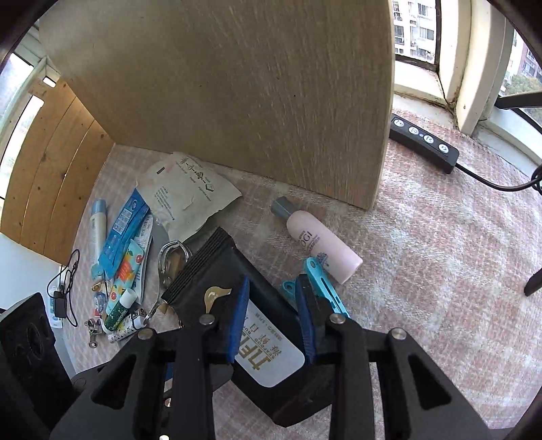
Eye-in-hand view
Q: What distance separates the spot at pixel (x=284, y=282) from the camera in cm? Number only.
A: 13.8
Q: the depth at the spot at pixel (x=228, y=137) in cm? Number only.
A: 15.0
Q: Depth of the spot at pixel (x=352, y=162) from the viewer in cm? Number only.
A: 11.1
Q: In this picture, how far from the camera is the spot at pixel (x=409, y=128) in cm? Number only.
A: 12.8
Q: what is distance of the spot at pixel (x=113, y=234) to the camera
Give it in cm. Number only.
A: 23.0
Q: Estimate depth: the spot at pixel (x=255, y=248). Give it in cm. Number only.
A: 16.4
